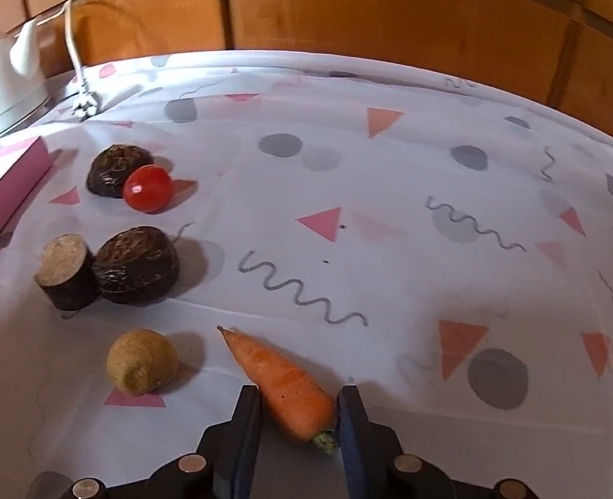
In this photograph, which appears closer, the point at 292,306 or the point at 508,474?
the point at 508,474

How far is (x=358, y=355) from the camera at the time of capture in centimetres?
13.3

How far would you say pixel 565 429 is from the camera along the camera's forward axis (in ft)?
0.341

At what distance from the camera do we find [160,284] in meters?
0.144

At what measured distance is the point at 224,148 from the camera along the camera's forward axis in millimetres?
242

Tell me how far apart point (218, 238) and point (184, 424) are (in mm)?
97

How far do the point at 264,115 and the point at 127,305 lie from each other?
17.6 centimetres

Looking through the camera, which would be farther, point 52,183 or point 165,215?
point 52,183

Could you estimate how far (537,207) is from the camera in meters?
0.207

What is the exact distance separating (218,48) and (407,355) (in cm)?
41.2

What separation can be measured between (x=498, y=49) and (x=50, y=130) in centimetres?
46.0

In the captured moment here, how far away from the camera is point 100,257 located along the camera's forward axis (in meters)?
0.142

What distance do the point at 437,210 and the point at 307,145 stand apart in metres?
0.101

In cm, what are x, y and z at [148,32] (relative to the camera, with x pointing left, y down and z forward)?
(20.3, -29.8, 37.5)

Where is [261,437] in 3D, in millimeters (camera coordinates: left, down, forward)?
(15, 63, 108)

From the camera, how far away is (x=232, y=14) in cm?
35.1

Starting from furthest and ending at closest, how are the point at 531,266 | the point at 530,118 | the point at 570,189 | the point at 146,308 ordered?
the point at 530,118 > the point at 570,189 > the point at 531,266 > the point at 146,308

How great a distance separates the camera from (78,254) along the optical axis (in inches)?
5.54

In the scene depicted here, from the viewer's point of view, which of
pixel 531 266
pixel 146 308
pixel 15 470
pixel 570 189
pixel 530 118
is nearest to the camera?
pixel 15 470

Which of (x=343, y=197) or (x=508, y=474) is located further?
(x=343, y=197)

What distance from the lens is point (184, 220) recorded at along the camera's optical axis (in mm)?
190

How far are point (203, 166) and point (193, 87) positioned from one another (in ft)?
0.567

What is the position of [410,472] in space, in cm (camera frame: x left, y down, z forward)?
(-2.5, 5.0, 6.7)
